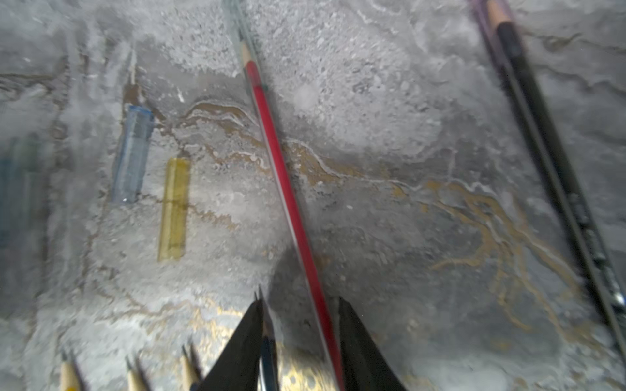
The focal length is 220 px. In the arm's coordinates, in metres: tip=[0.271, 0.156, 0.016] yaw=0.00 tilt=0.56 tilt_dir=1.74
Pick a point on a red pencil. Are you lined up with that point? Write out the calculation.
Red pencil: at (284, 175)
Where the gripper would land: (306, 306)
Gap right in the image ≈ -0.011 m
Gap up in the image ≈ 0.059 m
Image right, in the arm's axes = (cos(yaw), sin(yaw)) = (cos(0.00), sin(0.00)) = (1.000, 0.000)
Image up, in the arm's axes = (-sin(yaw), cos(yaw)) = (0.000, 1.000)
Move = gap right × image right + gap up × image up = -0.011 × (1.000, 0.000) + 0.059 × (0.000, 1.000) = (-0.011, 0.059) m
Goal = tip + move = (0.271, 0.156) + (-0.011, 0.059) = (0.260, 0.215) m
Distance to move = √((-0.011)² + 0.059²) = 0.060 m
Lined up (within 0.02 m)? 0.060 ≥ 0.02, so no
